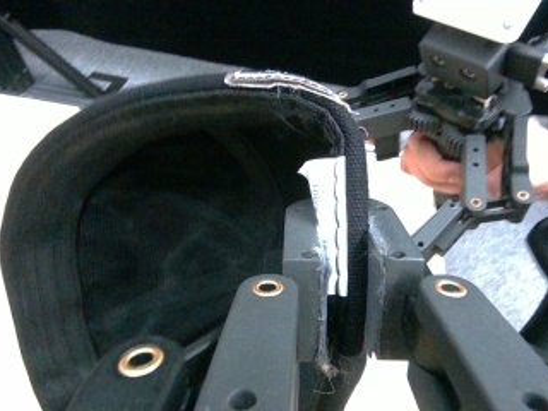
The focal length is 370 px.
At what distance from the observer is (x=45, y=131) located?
0.38 metres

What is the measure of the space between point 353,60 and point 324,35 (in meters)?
0.13

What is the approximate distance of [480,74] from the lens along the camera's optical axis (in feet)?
0.61

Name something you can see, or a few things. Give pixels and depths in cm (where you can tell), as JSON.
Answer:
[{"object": "white label", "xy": [329, 223], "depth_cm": 9.4}, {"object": "cap", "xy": [153, 232]}]

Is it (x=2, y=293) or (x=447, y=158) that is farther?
(x=2, y=293)

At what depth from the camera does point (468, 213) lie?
0.18m

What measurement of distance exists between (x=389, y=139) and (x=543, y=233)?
0.675ft

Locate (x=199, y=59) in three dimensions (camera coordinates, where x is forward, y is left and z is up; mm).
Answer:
(1350, 263, 523)

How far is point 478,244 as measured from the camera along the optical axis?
3.876ft

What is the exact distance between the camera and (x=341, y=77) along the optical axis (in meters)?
1.28

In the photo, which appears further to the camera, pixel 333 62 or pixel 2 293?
pixel 333 62

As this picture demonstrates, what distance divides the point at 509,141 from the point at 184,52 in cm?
133.9

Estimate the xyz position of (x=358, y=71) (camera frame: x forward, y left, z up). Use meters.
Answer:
(1.247, -0.290, 0.458)

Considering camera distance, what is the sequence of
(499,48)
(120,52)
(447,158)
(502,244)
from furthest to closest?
1. (120,52)
2. (502,244)
3. (447,158)
4. (499,48)

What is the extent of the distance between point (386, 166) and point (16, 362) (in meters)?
0.34

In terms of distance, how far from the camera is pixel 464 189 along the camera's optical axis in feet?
0.59

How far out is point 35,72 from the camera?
4.905 ft

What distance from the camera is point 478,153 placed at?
0.19m
